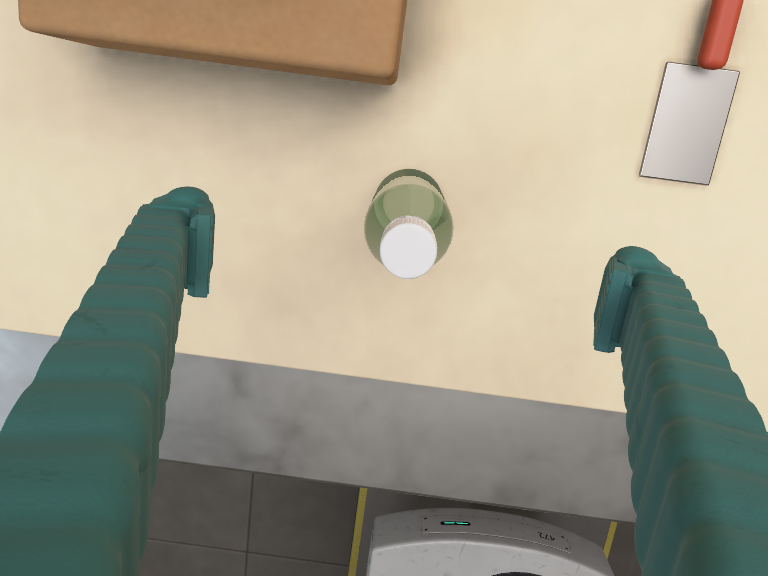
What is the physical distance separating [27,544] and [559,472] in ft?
1.658

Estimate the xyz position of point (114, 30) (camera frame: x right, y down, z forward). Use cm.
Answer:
(-15.4, -14.7, 34.3)

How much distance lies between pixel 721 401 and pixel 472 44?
1.132 ft

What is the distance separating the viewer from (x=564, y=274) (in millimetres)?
463

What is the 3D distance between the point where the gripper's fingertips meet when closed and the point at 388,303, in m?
0.175

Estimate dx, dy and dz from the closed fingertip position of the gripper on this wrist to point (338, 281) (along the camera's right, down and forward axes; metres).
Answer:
(-0.047, 0.008, 0.170)

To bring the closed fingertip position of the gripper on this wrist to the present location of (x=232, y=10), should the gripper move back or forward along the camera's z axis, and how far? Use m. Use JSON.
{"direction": "forward", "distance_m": 0.035}

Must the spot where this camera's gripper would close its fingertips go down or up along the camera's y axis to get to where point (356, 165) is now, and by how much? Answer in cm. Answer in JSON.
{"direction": "up", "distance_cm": 7.8}

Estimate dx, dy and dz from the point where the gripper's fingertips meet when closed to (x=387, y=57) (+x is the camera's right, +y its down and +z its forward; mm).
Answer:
(-9, -118, 39)

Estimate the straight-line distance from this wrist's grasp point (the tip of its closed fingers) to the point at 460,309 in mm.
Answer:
181

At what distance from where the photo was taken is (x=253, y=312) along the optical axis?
18.98 inches

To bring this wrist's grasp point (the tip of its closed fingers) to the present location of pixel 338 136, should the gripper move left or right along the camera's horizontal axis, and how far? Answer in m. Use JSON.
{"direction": "left", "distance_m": 0.045}

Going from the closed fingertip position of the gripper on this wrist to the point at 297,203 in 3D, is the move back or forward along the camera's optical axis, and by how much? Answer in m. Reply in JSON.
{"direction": "forward", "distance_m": 0.154}

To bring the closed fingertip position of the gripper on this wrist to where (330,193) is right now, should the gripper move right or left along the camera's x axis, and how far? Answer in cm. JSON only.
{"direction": "left", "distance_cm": 5.2}

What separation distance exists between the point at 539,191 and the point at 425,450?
238 millimetres

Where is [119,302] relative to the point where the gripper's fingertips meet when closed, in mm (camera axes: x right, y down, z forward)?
(-78, 17, -151)

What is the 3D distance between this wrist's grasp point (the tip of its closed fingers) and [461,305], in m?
0.180

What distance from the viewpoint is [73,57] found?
17.10 inches

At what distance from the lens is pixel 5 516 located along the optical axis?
7.6cm

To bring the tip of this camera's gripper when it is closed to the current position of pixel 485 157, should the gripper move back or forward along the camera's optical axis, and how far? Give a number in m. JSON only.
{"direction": "forward", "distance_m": 0.139}
